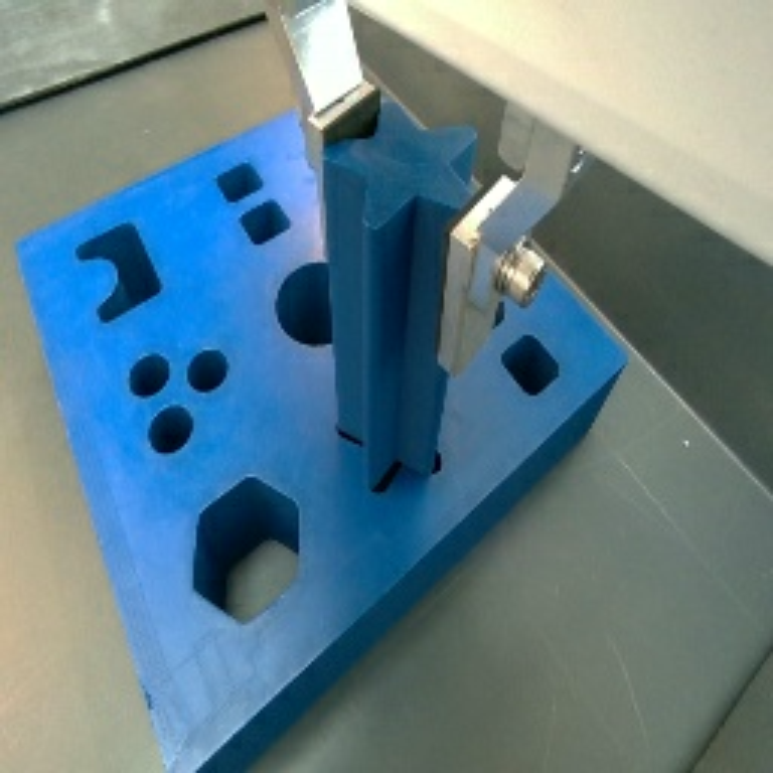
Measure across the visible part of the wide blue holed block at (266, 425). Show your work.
Physical size: about 23.9 cm
Edges: (66, 221), (425, 588)
Size in the image = sqrt((425 - 66)^2 + (588 - 221)^2) = 513 px
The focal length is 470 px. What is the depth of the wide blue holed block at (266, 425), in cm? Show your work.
Distance from the camera = focal length * physical size / size in the image = 470 * 23.9 / 513 = 21.9 cm
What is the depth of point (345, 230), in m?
0.126
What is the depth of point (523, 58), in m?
0.078
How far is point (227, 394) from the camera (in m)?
0.209
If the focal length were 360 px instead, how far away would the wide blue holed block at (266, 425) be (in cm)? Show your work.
Distance from the camera = focal length * physical size / size in the image = 360 * 23.9 / 513 = 16.8 cm
